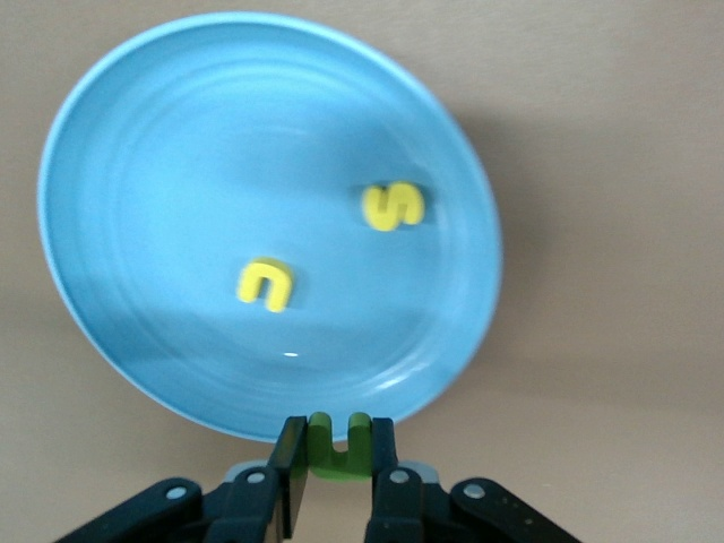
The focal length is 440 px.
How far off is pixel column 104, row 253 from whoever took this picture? 20.2 cm
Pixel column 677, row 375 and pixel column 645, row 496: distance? 9.1 cm
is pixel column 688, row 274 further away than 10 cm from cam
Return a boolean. true
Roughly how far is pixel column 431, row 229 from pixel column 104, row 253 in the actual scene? 15.1 cm
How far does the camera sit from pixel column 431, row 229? 19.4 cm
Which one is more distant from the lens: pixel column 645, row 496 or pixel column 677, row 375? pixel column 645, row 496
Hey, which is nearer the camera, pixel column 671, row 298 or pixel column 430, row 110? pixel column 430, row 110
